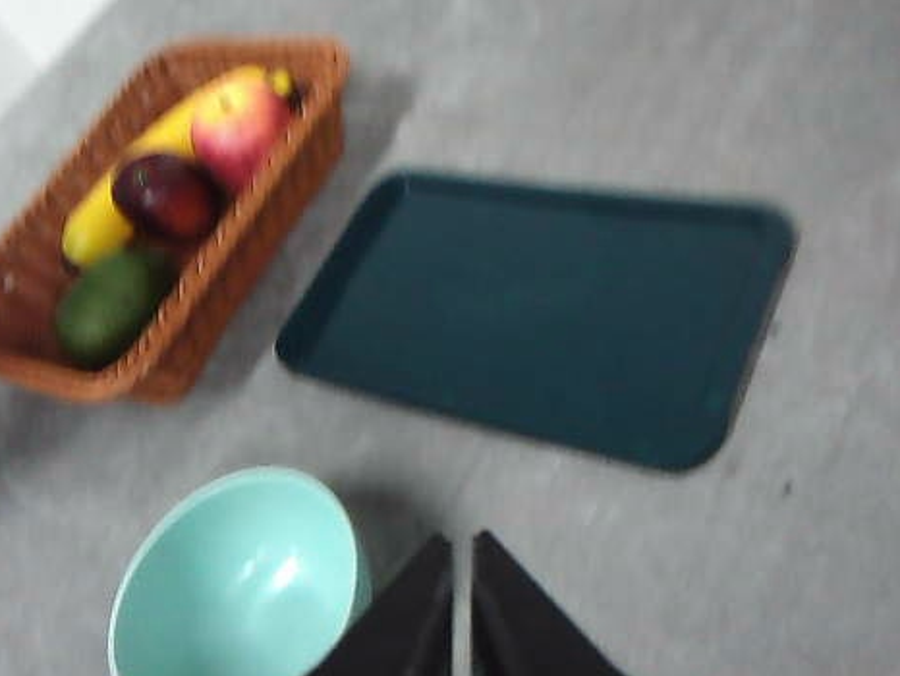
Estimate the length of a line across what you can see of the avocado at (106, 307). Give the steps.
Actual size ≈ 7.2 cm
Edges: (66, 352), (149, 261)
Size in the image = √((149 − 66)² + (352 − 261)²) = 123 px
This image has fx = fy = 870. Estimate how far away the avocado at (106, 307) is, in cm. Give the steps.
Distance = focal length × actual size ÷ size in the image = 870 × 7.2 ÷ 123 = 50.9 cm
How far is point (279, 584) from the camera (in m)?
0.43
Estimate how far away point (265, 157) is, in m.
0.56
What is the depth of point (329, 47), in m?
0.57
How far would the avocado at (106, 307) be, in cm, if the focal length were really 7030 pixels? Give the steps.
Distance = focal length × actual size ÷ size in the image = 7030 × 7.2 ÷ 123 = 411.5 cm
